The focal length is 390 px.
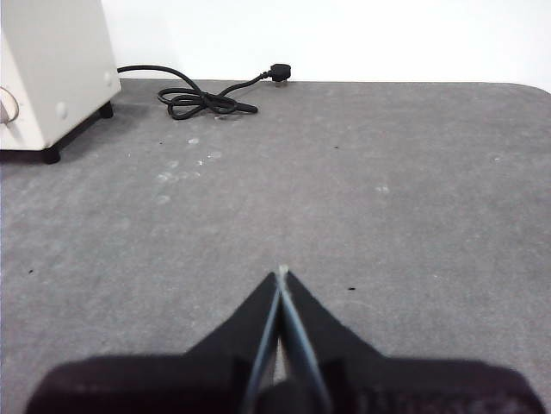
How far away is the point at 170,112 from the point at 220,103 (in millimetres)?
75

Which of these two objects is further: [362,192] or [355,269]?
[362,192]

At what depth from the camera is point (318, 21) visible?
2.185 ft

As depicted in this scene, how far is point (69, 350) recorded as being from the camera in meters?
0.24

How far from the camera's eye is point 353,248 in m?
0.33

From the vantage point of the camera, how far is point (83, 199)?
0.39 meters

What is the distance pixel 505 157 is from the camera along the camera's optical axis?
18.31 inches

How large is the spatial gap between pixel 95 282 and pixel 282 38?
547 millimetres

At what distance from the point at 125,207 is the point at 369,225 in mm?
232

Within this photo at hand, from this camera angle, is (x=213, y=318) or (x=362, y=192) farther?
(x=362, y=192)

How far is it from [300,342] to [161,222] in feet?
0.95

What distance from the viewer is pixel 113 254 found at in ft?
1.04

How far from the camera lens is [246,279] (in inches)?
11.62

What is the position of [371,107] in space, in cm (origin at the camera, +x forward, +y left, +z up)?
(60.9, -14.0, 15.4)

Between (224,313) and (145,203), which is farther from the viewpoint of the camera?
(145,203)

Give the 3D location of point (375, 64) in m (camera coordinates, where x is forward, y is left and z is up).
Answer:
(0.703, -0.169, 0.255)

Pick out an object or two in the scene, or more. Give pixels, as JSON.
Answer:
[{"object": "coiled black cord", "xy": [202, 103]}]

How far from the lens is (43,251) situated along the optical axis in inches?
12.58
